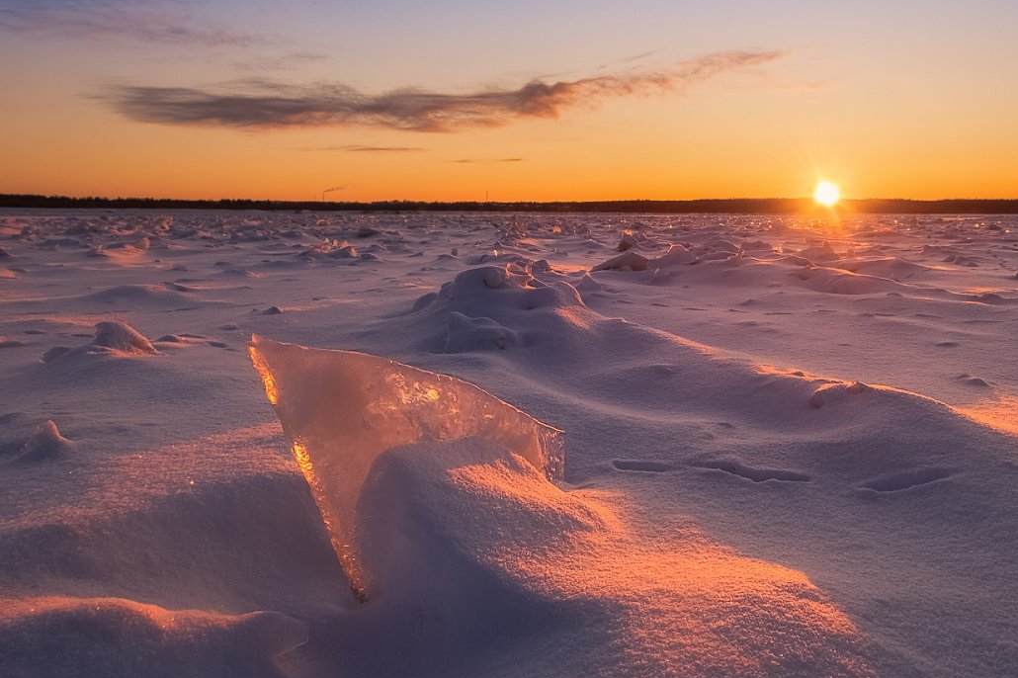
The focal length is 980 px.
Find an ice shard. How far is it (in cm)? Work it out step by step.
Position in the image: (380, 421)
Opposite edges: (274, 408), (561, 444)
Size in pixels = sqrt((561 - 274)^2 + (444 - 408)^2) = 289 px
True size ≈ 40.0 cm
Distance from the camera = focal length * true size / size in pixels = 980 * 40.0 / 289 = 135.6 cm
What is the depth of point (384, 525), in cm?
130.4
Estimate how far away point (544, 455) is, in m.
1.622
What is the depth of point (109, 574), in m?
1.272
